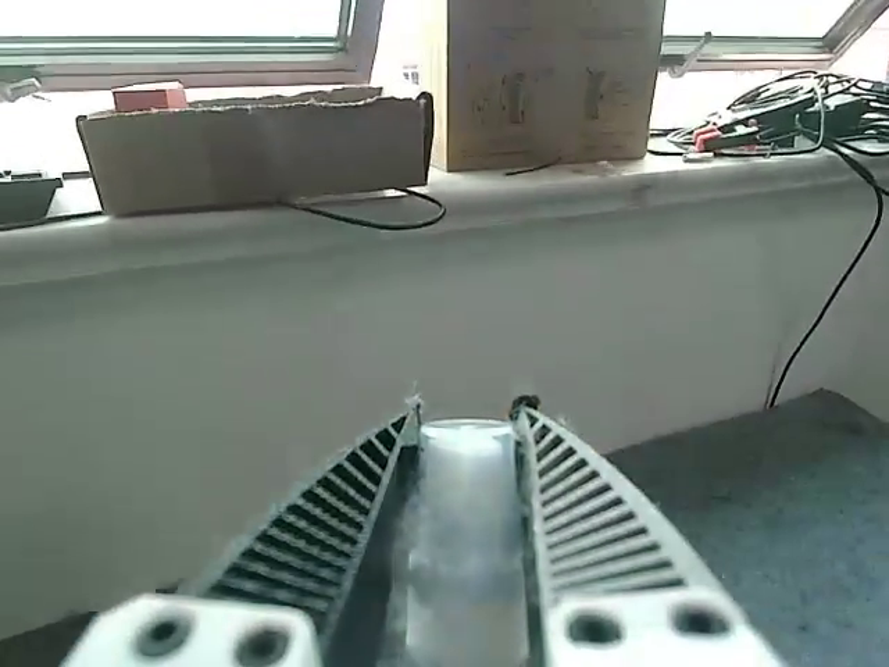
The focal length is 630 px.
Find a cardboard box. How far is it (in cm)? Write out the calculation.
Position in the image: (217, 153)
Opposite edges: (91, 165), (430, 135)
Apparent size = √((430 − 91)² + (165 − 135)²) = 340 px
True size ≈ 18.1 cm
Distance from the camera = focal length × true size / apparent size = 630 × 18.1 / 340 = 33.5 cm
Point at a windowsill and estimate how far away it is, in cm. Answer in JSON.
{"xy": [88, 246], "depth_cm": 33.9}
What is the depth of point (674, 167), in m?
0.493
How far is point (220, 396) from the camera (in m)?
0.420
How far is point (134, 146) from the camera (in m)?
0.330
